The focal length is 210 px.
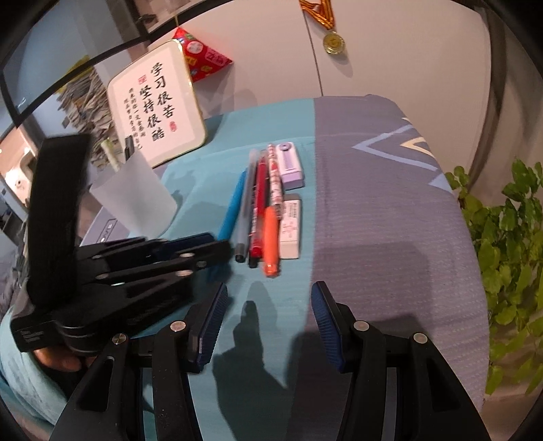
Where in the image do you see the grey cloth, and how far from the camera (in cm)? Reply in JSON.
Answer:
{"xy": [383, 203], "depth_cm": 17.0}

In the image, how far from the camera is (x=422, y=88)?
34.2cm

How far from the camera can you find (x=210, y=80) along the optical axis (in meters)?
0.506

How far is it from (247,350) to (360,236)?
122mm

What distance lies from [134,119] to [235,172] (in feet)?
0.876

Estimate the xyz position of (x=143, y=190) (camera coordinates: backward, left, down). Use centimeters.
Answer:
(-19.0, 13.5, -4.4)

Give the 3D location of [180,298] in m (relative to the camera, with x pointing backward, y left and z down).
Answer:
(-0.100, 0.048, 0.035)

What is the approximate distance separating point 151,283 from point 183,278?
0.73 inches

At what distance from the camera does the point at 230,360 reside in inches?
4.95

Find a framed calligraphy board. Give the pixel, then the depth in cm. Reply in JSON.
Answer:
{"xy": [157, 103], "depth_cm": 28.9}

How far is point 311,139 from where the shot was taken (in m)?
0.258

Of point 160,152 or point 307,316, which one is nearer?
point 307,316

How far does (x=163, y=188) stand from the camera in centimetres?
22.3

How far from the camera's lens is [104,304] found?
0.226 ft

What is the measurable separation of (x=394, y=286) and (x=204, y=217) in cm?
19.5

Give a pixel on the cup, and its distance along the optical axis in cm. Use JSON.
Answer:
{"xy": [135, 196], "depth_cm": 18.3}

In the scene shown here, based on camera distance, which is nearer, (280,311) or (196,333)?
(196,333)

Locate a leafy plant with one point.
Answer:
(509, 244)

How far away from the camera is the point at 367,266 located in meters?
0.142

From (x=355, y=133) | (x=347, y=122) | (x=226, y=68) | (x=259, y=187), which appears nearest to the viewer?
(x=259, y=187)

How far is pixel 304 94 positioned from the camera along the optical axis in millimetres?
495
